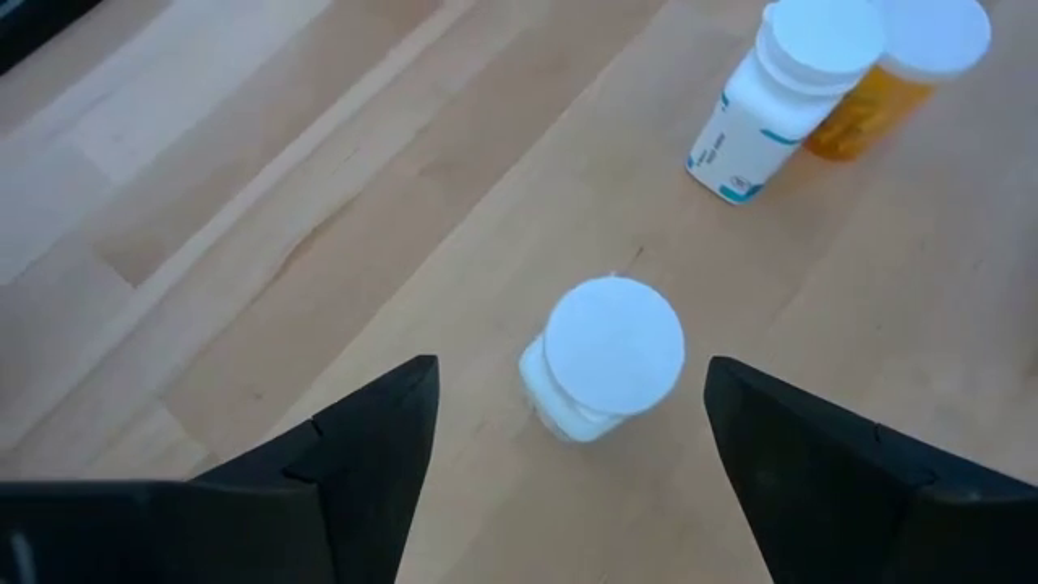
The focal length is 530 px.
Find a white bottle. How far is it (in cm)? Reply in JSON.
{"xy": [816, 49], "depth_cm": 17.5}
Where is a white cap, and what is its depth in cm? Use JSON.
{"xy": [613, 338], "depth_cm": 14.6}
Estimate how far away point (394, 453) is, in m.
0.083
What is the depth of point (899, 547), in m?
0.057
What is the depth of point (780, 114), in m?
0.192
